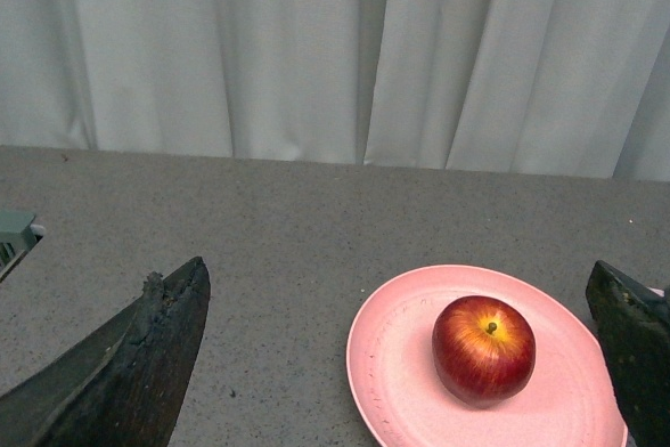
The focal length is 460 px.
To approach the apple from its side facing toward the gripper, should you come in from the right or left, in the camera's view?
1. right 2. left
2.
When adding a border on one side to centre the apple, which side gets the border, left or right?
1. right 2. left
1.
